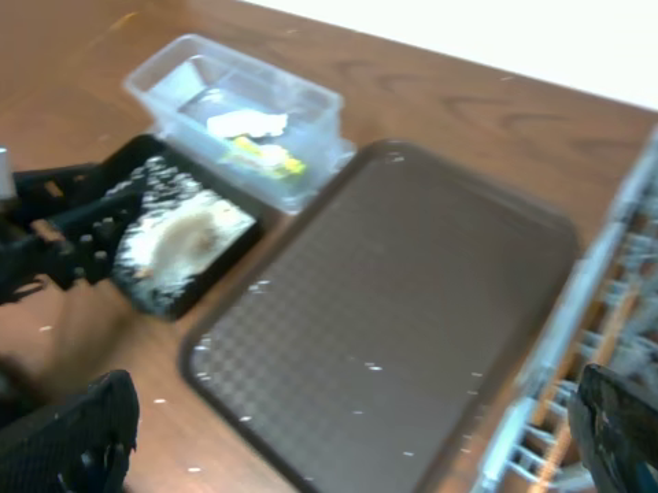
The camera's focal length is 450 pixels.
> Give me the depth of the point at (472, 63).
68.0cm
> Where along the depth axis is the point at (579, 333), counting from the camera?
42.6cm
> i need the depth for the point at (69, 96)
81.4cm
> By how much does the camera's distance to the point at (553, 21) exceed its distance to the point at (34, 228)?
15.4cm
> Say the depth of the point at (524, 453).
38.0cm
